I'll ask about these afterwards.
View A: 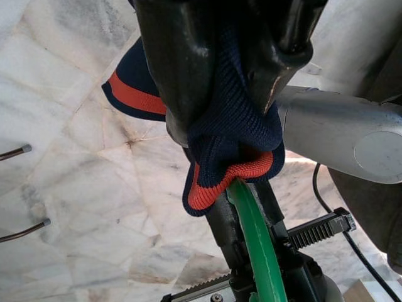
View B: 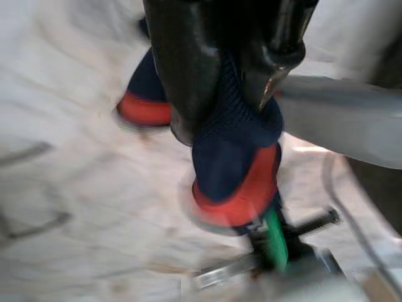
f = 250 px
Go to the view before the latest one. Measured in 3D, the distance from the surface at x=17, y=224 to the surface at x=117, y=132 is 26.6 inches.
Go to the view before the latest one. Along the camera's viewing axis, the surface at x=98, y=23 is 28.3 inches out.
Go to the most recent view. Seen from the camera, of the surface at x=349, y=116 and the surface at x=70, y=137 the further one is the surface at x=70, y=137.
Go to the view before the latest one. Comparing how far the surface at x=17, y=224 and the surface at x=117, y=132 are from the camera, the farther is the surface at x=17, y=224.
